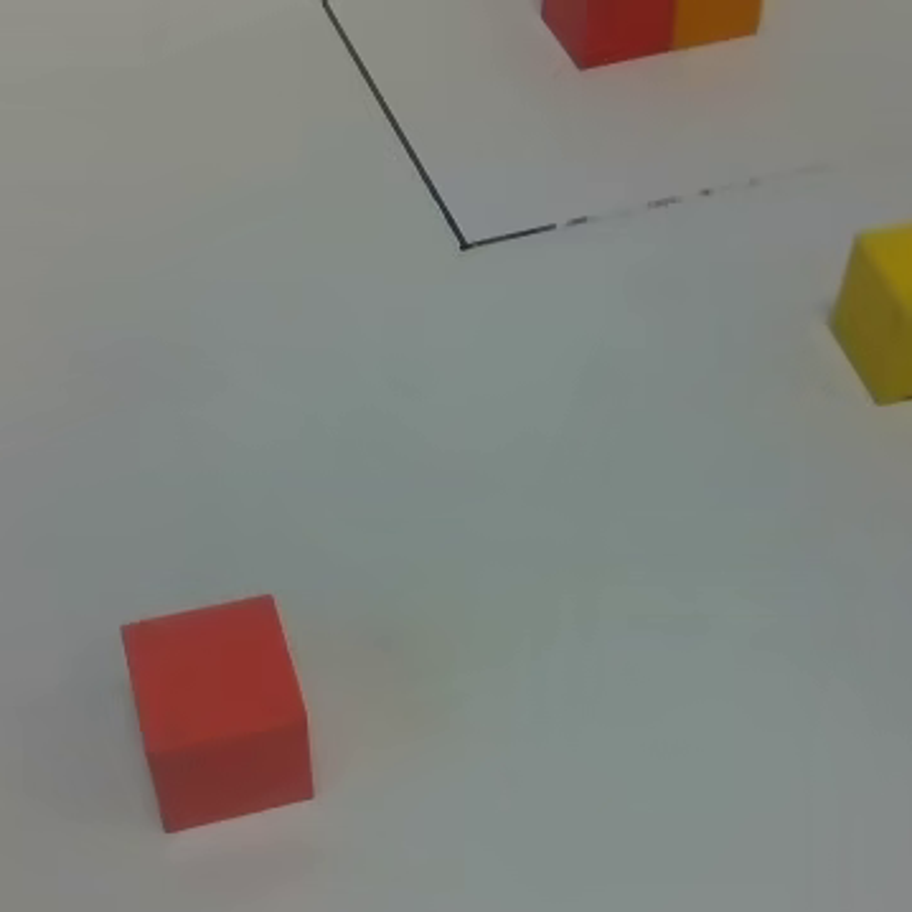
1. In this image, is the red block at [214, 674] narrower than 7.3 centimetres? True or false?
true
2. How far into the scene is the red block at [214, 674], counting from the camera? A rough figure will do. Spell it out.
thirty-nine centimetres
